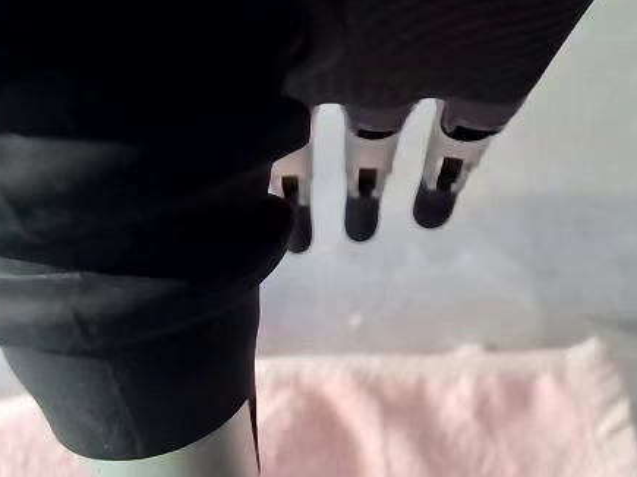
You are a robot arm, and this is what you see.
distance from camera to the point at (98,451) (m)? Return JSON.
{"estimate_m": 0.070}
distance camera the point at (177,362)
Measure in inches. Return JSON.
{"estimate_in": 2.5}
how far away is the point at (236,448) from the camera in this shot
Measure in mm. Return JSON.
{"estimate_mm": 79}
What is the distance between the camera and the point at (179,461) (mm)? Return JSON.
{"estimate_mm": 72}
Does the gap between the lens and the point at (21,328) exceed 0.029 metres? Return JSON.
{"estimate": true}
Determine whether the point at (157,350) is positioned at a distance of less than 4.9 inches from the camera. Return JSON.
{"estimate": true}
